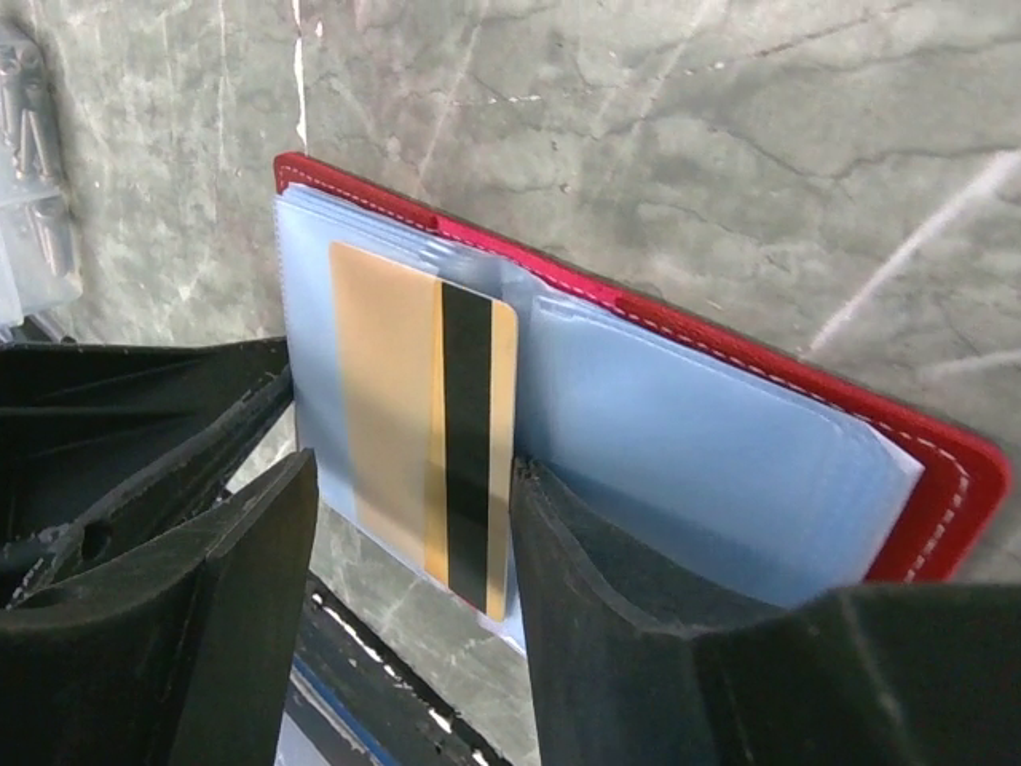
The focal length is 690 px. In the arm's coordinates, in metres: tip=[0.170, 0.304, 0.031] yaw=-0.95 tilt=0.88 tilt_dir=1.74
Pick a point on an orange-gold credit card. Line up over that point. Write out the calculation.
Orange-gold credit card: pixel (426, 335)
Spot straight below the gripper: (444, 448)
Error right in the image ≈ -0.004 m
Error up in the image ≈ 0.027 m
Image right, in the arm's axes = (cos(yaw), sin(yaw)) = (cos(-0.95), sin(-0.95)) = (0.582, -0.813)
Image up, in the arm's axes = (-sin(yaw), cos(yaw)) = (0.813, 0.582)
Move = error right · image right + error up · image up = -0.004 · (0.582, -0.813) + 0.027 · (0.813, 0.582) = (0.020, 0.019) m
Target = tip + move = (0.170, 0.304) + (0.020, 0.019) = (0.190, 0.323) m
Length of the move = √(0.020² + 0.019²) = 0.028 m
Lined up before the move (within 0.02 m)? 0.028 ≥ 0.02, so no
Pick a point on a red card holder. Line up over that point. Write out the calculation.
Red card holder: pixel (967, 471)
Spot straight below the gripper: (444, 448)
Error right in the image ≈ 0.087 m
Error up in the image ≈ 0.035 m, ignoring height (the point only appears below the landing spot because of the viewpoint)
Image right, in the arm's axes = (cos(yaw), sin(yaw)) = (cos(-0.95), sin(-0.95)) = (0.582, -0.813)
Image up, in the arm's axes = (-sin(yaw), cos(yaw)) = (0.813, 0.582)
Move = error right · image right + error up · image up = 0.087 · (0.582, -0.813) + 0.035 · (0.813, 0.582) = (0.079, -0.050) m
Target = tip + move = (0.170, 0.304) + (0.079, -0.050) = (0.249, 0.254) m
Length of the move = √(0.079² + (-0.050)²) = 0.093 m
Lined up before the move (within 0.02 m)? 0.093 ≥ 0.02, so no
